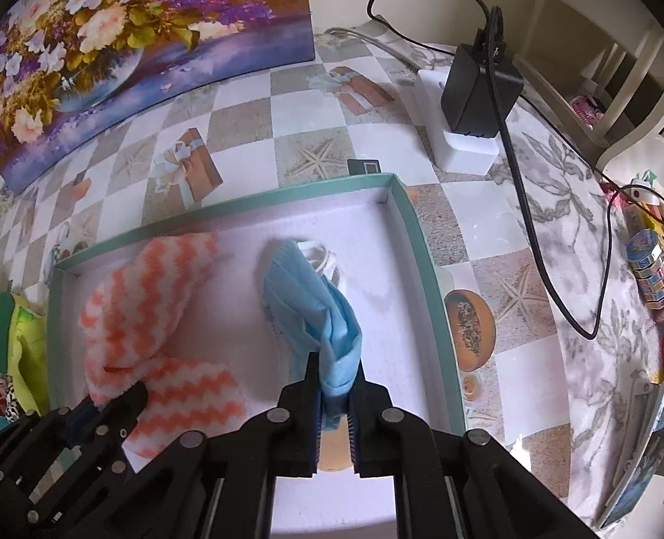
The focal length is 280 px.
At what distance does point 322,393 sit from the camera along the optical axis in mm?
89

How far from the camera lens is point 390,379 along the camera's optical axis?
0.502 feet

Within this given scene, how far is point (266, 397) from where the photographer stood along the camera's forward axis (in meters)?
0.151

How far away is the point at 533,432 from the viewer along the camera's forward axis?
0.134m

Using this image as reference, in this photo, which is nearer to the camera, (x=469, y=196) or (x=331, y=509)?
(x=331, y=509)

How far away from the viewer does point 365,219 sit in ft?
0.610

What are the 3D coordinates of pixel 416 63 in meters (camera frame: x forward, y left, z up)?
(0.258, -0.100, 0.246)

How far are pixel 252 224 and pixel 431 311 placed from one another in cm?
12.8

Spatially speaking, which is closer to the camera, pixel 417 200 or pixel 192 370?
pixel 192 370

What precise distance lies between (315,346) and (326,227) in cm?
9.6

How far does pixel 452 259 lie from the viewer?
0.181 metres

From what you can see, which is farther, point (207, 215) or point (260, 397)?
point (207, 215)

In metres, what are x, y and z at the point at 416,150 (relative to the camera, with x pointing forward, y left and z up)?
(0.213, -0.070, 0.100)

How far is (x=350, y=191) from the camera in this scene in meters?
0.175

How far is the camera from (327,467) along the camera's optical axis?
125 millimetres

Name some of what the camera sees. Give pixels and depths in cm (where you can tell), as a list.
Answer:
- black charger (479, 87): 13.5 cm
- white power strip (460, 146): 18.2 cm
- flower painting (117, 46)
- tray (419, 257): 15.6 cm
- blue face mask (318, 316): 11.0 cm
- sock (149, 297): 12.1 cm

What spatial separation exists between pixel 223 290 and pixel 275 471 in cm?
13.3

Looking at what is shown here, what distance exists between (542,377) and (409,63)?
0.344 meters
